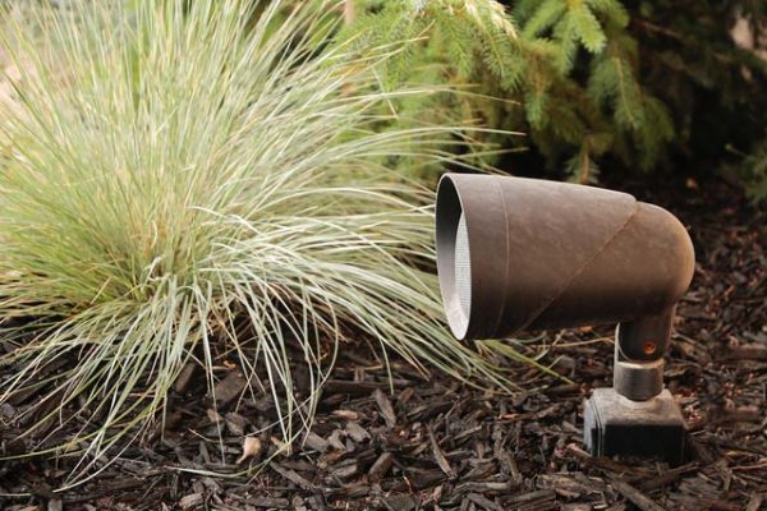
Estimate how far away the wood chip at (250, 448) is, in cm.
222.7
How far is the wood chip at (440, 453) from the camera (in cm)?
221.3
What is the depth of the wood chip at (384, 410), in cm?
240.0
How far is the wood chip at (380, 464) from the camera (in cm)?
217.2
